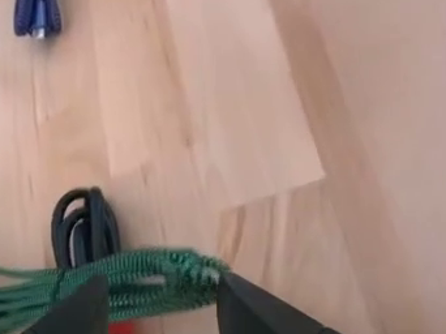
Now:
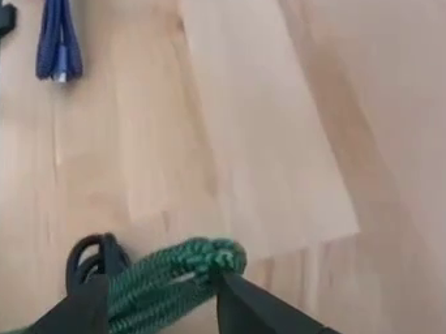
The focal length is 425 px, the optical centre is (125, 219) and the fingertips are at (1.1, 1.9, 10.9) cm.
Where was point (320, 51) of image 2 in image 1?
[295, 6]
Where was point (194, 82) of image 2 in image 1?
[172, 37]
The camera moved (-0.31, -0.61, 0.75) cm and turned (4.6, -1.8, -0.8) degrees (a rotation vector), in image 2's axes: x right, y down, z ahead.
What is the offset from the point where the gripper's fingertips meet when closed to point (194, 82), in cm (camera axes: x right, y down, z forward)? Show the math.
In image 1: (172, 37)
Lens distortion: small
Corrected for the turn = (172, 37) rotated by (-4.6, 1.8, 0.8) degrees = (186, 76)
Shift in x = 186 - 194 = -8 px, too small to triangulate
Depth: about 20.9 cm
Right of the camera = (x - centre x) * depth / focal length = (194 - 125) * 20.9 / 425 = 3.4 cm
Down from the camera = (y - centre y) * depth / focal length = (82 - 219) * 20.9 / 425 = -6.7 cm
From the fingertips = (right, down, depth) - fingertips = (3.4, -6.7, 20.9) - (1.1, 1.9, 10.9) = (2.3, -8.6, 10.0) cm
Would the fingertips close on that exact spot? no
